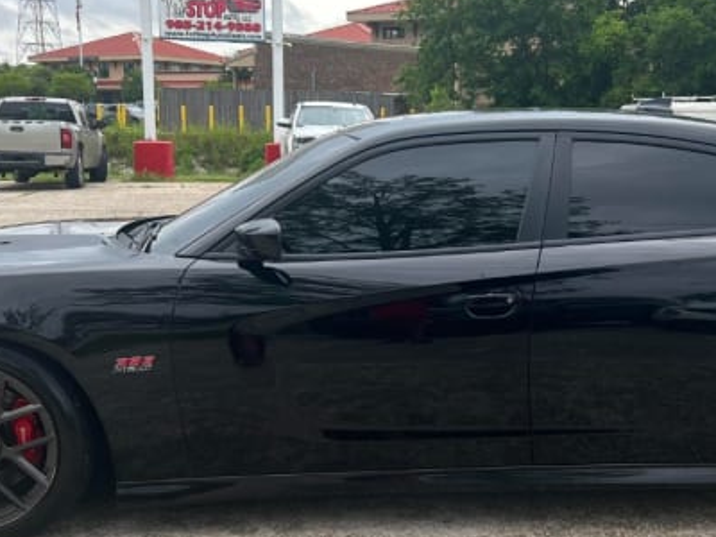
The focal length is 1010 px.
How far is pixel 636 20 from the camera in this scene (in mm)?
32650

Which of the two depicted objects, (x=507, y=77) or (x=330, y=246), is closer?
(x=330, y=246)

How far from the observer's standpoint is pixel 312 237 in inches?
136

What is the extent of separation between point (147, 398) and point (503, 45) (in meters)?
31.7

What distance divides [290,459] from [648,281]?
52.8 inches

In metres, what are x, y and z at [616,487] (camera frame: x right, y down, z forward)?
(0.90, 0.76, 3.41)

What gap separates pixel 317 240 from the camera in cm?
344

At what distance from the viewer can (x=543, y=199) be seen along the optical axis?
3454 millimetres

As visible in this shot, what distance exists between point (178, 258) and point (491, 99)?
3246 cm

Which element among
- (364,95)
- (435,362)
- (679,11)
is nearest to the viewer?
(435,362)

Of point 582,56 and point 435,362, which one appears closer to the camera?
point 435,362

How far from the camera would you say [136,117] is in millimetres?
46159

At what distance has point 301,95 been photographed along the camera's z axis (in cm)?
4189

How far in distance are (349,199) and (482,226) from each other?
464 mm

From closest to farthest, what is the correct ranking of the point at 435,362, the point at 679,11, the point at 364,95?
the point at 435,362, the point at 679,11, the point at 364,95

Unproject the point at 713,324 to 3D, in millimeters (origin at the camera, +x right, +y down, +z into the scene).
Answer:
(1195, 189, 3315)

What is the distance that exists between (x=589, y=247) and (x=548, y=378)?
1.54 feet

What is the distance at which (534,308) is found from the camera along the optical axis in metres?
3.30

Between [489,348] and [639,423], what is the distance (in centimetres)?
60

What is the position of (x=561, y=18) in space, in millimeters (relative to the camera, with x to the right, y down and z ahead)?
(6631, -8114, 32802)

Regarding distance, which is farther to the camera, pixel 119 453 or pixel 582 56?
pixel 582 56

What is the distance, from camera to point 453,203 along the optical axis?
347 centimetres

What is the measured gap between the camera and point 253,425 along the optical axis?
3.35m
